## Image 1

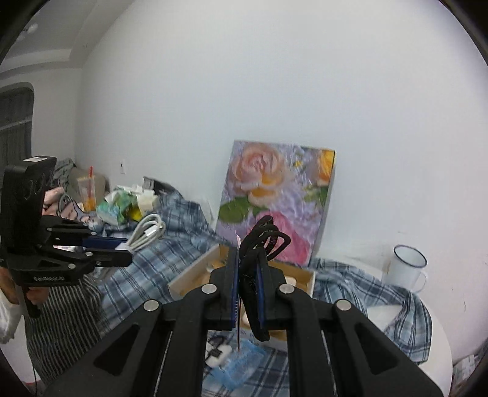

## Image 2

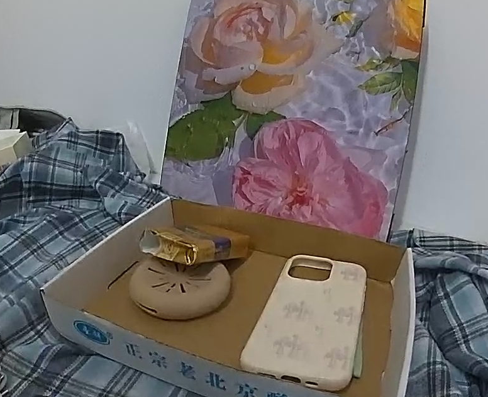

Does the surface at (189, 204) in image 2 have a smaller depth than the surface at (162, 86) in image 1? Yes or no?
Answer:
yes
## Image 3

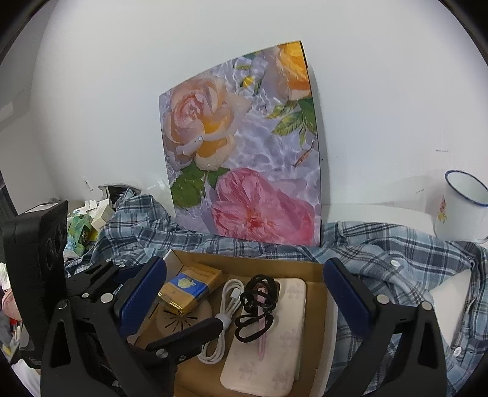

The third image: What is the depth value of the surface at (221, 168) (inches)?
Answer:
11.7
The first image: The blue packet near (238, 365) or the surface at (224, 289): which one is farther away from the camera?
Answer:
blue packet near (238, 365)
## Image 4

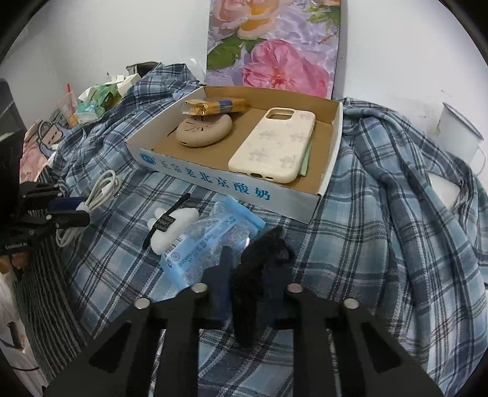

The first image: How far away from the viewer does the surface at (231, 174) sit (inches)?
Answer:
21.8
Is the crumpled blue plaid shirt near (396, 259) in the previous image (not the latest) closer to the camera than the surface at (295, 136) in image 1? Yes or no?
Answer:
yes
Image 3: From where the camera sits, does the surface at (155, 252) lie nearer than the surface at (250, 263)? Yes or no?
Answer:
no
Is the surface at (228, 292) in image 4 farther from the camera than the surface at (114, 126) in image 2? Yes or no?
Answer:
no
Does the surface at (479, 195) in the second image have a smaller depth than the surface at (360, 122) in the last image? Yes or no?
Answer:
no
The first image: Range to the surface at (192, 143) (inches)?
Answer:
26.4
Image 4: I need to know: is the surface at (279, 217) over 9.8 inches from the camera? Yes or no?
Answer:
no
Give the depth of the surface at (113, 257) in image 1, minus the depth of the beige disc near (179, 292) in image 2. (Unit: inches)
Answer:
-5.3
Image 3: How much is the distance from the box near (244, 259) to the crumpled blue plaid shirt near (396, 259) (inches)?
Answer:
7.5
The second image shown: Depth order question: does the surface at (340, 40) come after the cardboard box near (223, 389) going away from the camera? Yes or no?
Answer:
yes
